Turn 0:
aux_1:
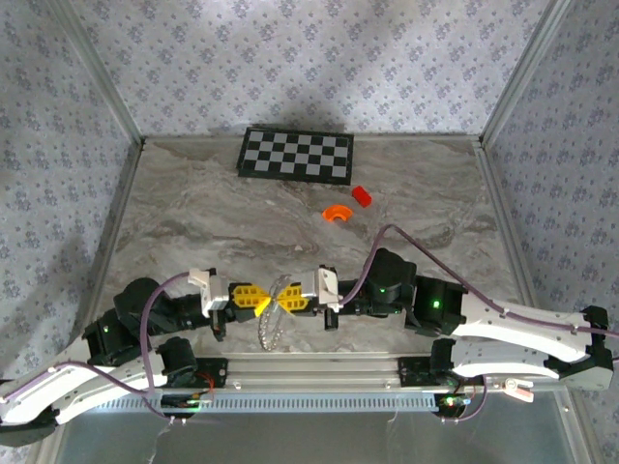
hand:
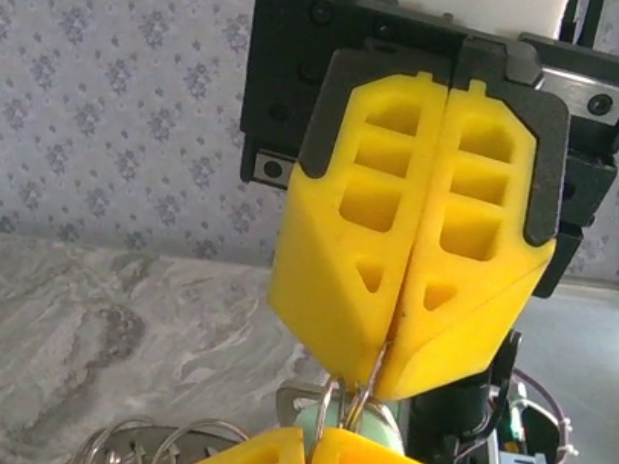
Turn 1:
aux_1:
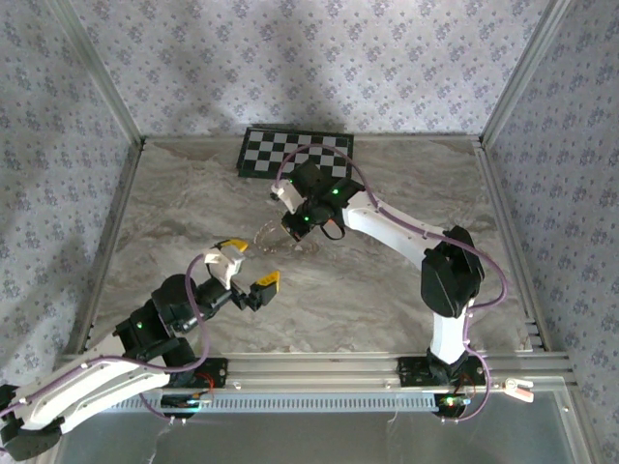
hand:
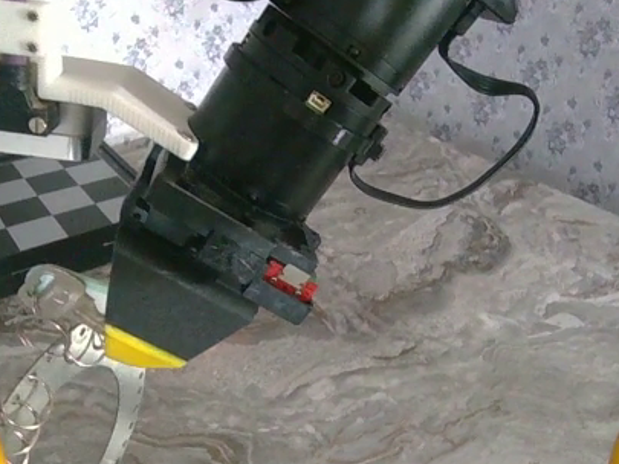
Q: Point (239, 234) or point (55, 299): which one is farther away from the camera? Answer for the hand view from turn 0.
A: point (239, 234)
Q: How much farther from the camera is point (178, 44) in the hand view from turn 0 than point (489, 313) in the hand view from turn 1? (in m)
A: 0.262 metres
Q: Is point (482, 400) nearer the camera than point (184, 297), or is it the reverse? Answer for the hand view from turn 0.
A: point (482, 400)
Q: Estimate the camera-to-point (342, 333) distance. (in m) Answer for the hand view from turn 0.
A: 0.104 metres
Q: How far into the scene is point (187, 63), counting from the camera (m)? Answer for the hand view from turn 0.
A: 0.796 metres
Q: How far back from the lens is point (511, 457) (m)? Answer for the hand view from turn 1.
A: 0.401 metres
